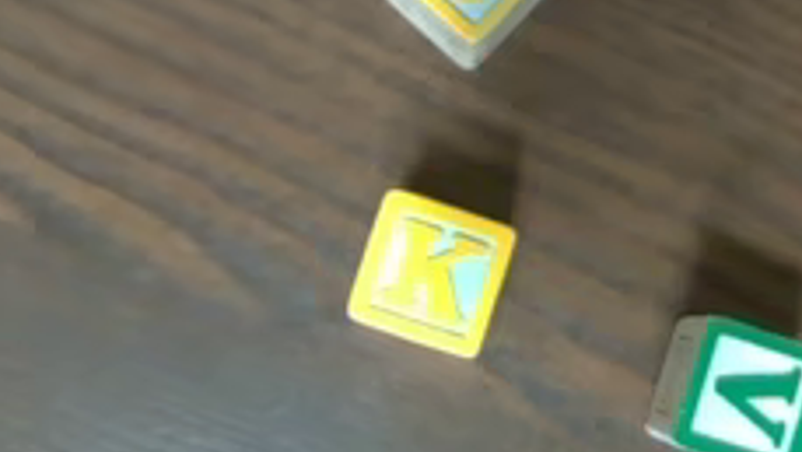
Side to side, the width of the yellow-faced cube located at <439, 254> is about 30 mm.
